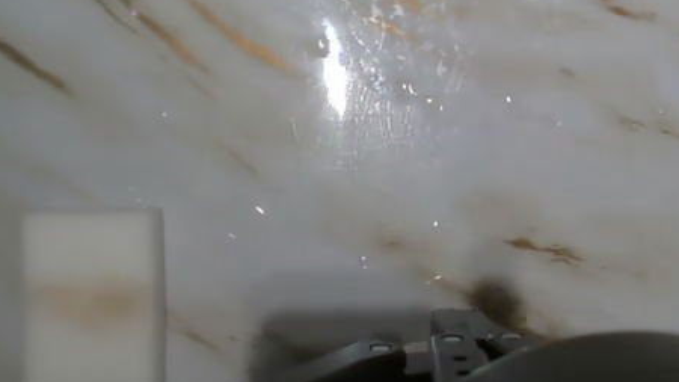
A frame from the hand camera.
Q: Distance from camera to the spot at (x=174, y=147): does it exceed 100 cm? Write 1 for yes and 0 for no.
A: 0
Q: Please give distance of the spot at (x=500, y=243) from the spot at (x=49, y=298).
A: 24.7 cm.
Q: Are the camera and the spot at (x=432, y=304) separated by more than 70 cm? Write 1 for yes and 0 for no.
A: 0
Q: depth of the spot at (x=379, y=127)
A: 39.0 cm.
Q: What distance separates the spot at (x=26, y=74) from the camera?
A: 38.4 cm.
